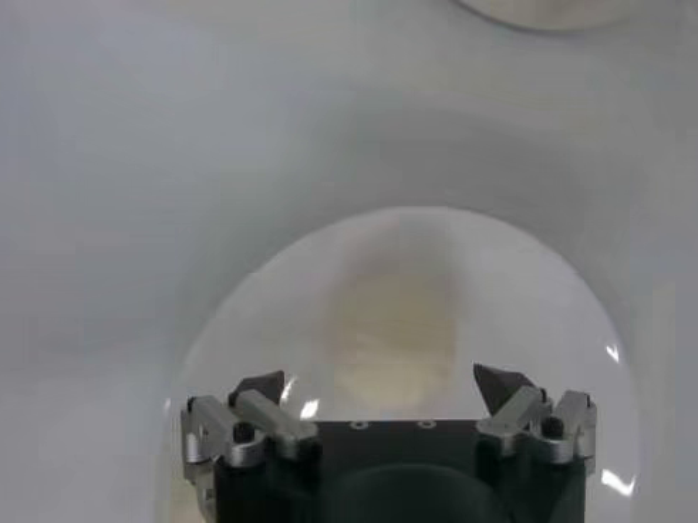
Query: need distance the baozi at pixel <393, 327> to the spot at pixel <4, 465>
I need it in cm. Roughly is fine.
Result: ~23 centimeters
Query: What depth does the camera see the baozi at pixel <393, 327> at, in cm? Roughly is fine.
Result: The depth is 30 centimeters.
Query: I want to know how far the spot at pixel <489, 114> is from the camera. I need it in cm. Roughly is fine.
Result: About 32 centimeters.
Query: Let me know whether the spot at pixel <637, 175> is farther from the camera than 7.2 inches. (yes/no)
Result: Yes.
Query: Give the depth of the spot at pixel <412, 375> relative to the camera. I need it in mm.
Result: It's about 303 millimeters away.
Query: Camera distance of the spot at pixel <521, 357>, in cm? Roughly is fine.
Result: Roughly 32 centimeters.
